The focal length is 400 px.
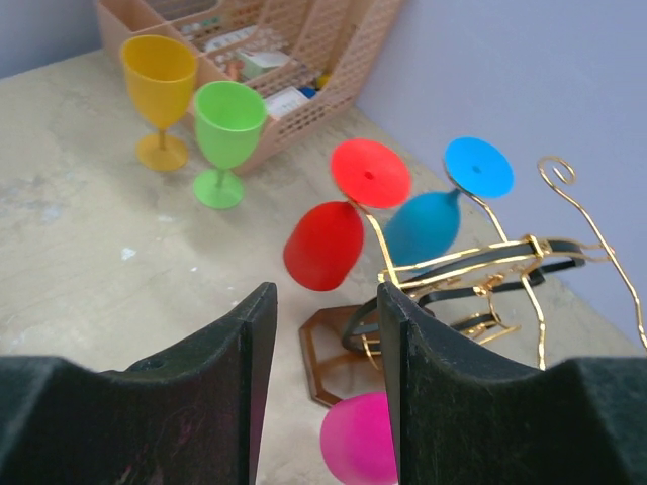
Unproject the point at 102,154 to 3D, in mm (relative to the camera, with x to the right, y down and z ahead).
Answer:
(-328, -135, 567)

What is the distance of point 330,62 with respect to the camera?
761mm

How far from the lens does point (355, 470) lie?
33.6 cm

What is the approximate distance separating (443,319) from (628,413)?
2.020 ft

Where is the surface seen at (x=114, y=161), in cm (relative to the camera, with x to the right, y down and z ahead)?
(-31.1, -12.5, 56.7)

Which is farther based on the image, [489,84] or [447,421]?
[489,84]

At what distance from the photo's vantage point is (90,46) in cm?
68.1

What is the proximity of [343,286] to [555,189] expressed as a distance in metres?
0.303

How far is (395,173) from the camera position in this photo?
0.354m

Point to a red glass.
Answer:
[324, 246]

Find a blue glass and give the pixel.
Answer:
[423,227]

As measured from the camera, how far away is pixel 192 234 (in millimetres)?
552

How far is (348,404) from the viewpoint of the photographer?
1.219ft

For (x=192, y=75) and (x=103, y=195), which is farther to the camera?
(x=103, y=195)

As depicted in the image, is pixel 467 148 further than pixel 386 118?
No

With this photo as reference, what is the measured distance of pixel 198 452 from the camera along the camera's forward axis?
0.213 feet

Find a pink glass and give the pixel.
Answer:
(360, 440)

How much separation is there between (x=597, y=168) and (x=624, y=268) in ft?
0.630

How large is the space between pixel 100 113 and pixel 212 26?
0.255 metres

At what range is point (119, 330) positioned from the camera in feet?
1.518

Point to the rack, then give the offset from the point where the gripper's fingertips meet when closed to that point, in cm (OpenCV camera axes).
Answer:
[475, 257], offset (12.0, -0.8, 17.4)
